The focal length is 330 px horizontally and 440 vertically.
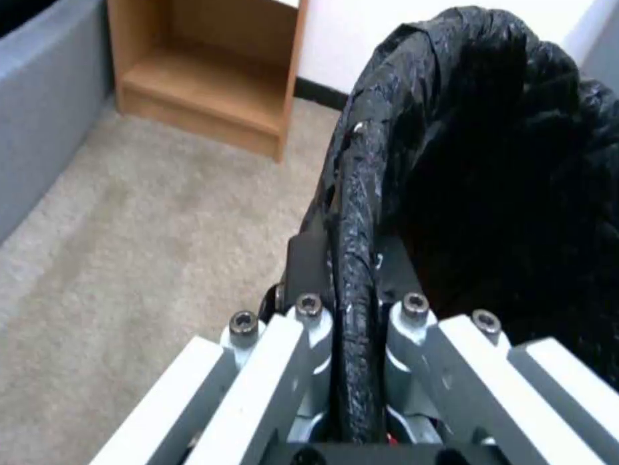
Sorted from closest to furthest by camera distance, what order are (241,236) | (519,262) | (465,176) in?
(465,176) → (519,262) → (241,236)

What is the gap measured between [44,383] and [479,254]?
1.657 feet

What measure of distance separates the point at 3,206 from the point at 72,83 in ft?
0.726

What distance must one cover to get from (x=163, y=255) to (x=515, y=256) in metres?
0.528

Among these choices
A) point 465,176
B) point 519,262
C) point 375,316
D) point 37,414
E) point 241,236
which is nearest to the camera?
point 375,316

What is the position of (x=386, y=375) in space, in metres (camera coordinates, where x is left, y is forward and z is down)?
(-0.021, 0.088, 0.029)

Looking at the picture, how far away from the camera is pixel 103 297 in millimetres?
496

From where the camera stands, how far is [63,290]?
0.486 m

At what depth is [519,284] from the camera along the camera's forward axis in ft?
0.718

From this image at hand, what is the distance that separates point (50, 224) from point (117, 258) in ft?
0.413

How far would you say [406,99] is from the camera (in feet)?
0.420

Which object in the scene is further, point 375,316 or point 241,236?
point 241,236

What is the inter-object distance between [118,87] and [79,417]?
568 mm

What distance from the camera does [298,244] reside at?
11.0 centimetres

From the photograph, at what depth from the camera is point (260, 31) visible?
0.966 meters

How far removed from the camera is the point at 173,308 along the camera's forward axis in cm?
51.6

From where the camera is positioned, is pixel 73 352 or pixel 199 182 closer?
pixel 73 352

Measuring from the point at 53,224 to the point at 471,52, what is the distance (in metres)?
0.649

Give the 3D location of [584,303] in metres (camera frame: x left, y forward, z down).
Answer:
(-0.172, 0.202, 0.033)

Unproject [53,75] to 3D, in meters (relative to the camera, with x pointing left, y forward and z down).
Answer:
(0.442, 0.558, -0.203)

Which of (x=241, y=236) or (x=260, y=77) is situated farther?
(x=260, y=77)

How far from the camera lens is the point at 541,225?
0.673 ft

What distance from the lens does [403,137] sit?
0.135 metres
